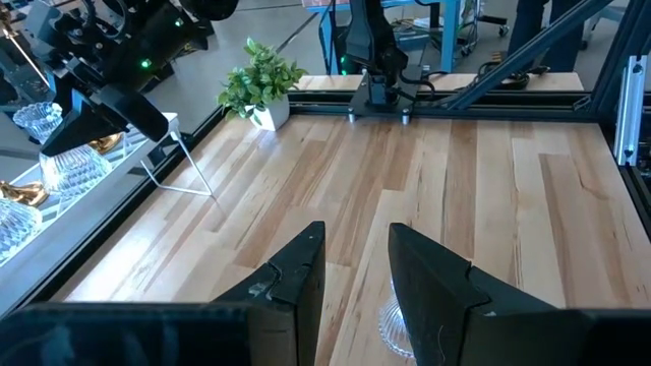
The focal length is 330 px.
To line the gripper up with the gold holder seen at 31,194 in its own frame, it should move 345 millimetres to the left and 80 millimetres down.
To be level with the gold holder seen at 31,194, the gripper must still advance 243 millimetres.
